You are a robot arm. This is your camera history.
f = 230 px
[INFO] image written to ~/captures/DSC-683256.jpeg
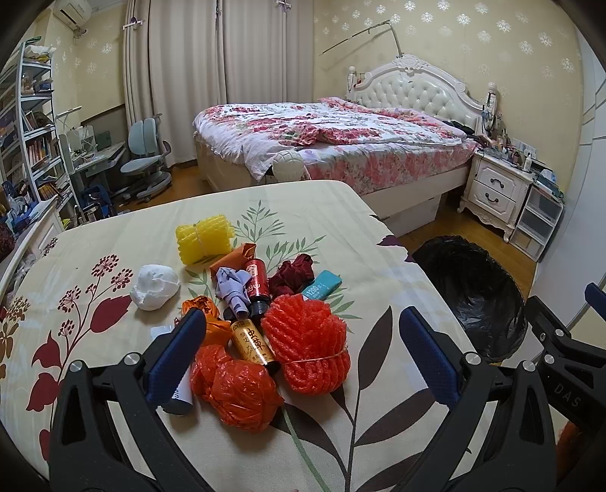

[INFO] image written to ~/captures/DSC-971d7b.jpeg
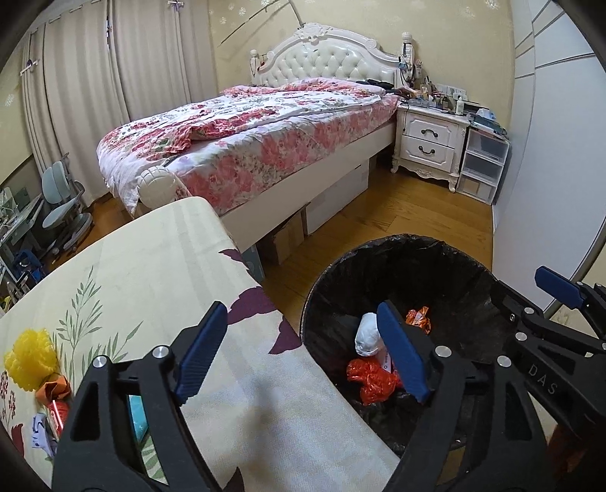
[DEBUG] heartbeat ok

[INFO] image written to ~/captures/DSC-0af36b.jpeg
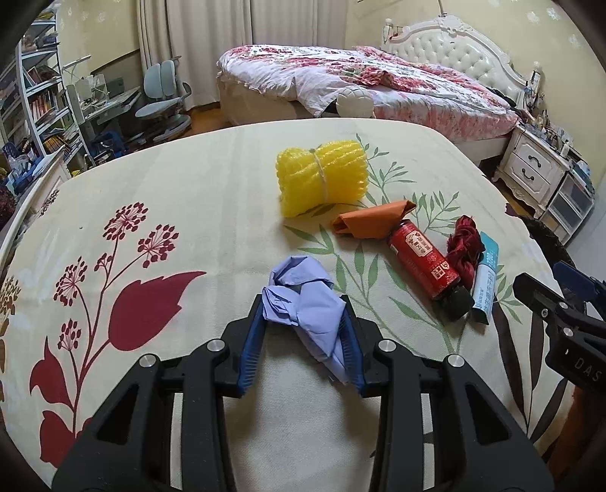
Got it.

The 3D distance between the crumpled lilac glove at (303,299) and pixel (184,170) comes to 209 millimeters.
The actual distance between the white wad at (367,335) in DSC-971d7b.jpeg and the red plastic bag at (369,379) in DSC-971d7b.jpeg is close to 59 millimeters.
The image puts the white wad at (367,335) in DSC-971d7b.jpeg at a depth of 275 millimeters.
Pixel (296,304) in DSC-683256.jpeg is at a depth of 167 millimeters.
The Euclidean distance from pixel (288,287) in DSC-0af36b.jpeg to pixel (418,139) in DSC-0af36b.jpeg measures 298 millimeters.
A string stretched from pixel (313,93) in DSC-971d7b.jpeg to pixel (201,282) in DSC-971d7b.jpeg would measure 1445 millimeters.
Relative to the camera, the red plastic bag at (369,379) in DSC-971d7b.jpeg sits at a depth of 252 millimeters.
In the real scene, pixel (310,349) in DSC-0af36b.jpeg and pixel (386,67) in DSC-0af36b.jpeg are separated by 1244 millimeters, point to point.
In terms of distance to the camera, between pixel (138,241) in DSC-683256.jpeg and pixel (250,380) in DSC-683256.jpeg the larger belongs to pixel (138,241) in DSC-683256.jpeg.
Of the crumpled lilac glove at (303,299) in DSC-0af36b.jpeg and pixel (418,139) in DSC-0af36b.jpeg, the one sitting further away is pixel (418,139) in DSC-0af36b.jpeg.
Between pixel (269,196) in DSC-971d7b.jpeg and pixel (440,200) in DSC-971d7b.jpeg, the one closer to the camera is pixel (269,196) in DSC-971d7b.jpeg.
